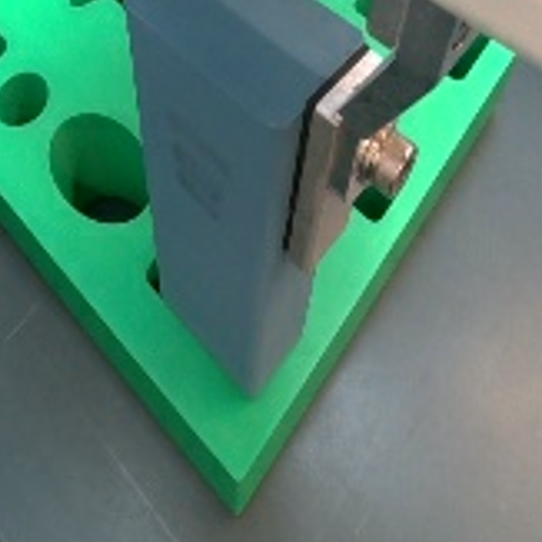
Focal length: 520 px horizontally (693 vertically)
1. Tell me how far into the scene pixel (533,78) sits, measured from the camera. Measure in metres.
0.327
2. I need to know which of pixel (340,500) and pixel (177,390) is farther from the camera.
pixel (340,500)
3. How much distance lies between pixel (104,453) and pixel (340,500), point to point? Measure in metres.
0.103
